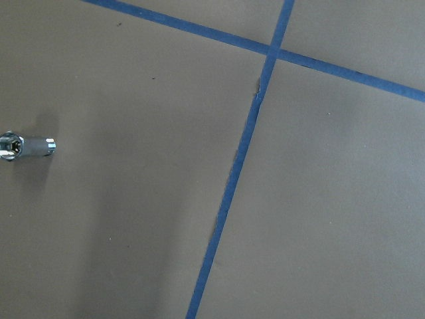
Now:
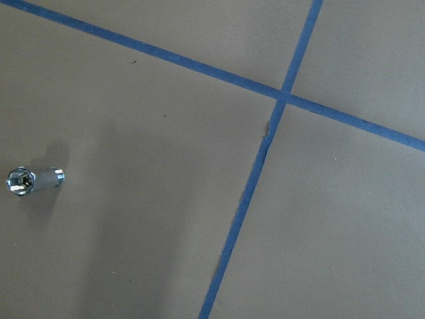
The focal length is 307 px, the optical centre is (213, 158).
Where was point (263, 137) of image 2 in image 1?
[254, 94]
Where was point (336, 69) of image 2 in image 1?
[326, 21]
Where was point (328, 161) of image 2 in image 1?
[321, 116]
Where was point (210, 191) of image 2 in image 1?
[203, 152]
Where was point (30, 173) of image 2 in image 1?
[19, 138]
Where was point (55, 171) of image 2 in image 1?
[46, 140]
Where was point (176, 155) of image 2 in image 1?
[167, 118]
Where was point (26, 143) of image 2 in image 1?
[15, 113]
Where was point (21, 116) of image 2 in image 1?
[8, 86]
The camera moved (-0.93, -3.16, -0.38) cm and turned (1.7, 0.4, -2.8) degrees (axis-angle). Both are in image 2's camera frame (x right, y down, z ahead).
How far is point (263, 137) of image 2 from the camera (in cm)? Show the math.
Match in image 1: (254, 94)
Lens distortion: small
Without the rotation = (254, 94) rotated by (-1.7, -0.4, 2.8) degrees = (254, 106)
Parallax in y = 106 - 137 = -31 px
Pixels from centre = 106 - 158 = -52 px
Depth = (focal length × move down - pixels from centre × move ahead) / parallax = (307 × (-3.16) - (-52) × (-0.38)) / (-31) = (-970.12 - 19.76) / (-31) = -989.88 / (-31) = 31.9 cm
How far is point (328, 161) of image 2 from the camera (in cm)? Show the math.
Match in image 1: (321, 116)
Lens distortion: small
Without the rotation = (321, 116) rotated by (-1.7, -0.4, 2.8) degrees = (320, 131)
Parallax in y = 131 - 161 = -30 px
Pixels from centre = 131 - 158 = -27 px
Depth = (focal length × move down - pixels from centre × move ahead) / parallax = (307 × (-3.16) - (-27) × (-0.38)) / (-30) = (-970.12 - 10.26) / (-30) = -980.38 / (-30) = 32.7 cm
